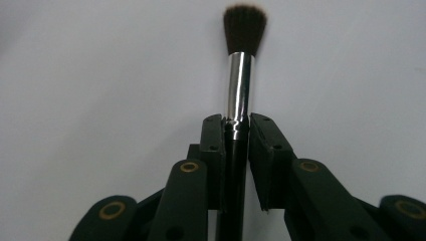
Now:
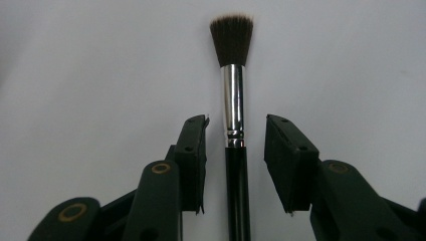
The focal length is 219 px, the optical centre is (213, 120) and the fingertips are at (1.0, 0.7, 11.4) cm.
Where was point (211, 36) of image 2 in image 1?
[223, 28]
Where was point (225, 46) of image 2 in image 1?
[236, 30]
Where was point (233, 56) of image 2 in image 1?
[243, 42]
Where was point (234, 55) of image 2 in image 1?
[244, 41]
